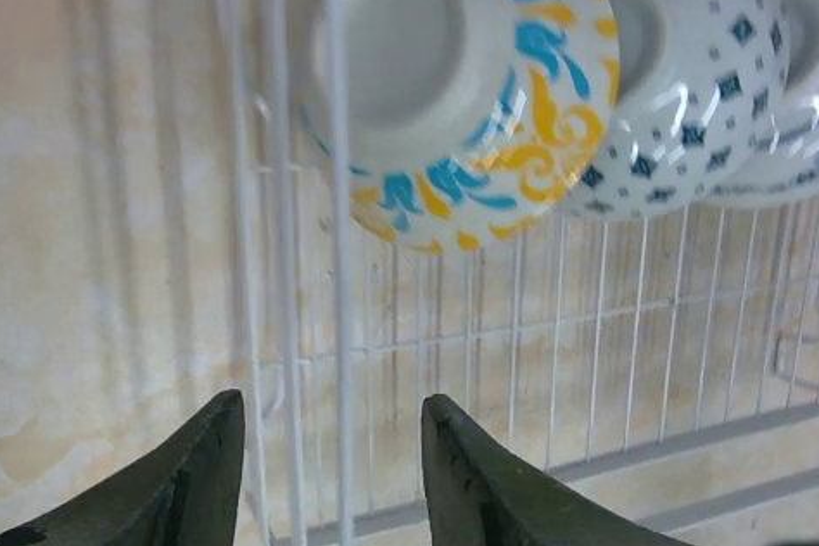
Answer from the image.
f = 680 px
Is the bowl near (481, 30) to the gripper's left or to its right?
In the photo, the bowl near (481, 30) is found to the right of the gripper.
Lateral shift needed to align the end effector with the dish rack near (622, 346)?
The sideways correction needed to align the end effector with the dish rack near (622, 346) is 18.0 cm to the right.
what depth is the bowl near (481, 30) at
Measured from the camera, the bowl near (481, 30) is 19.3 cm away.
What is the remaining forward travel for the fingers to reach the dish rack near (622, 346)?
Depth-wise, along the approach, the dish rack near (622, 346) lies in front of the fingers by 18.2 cm.
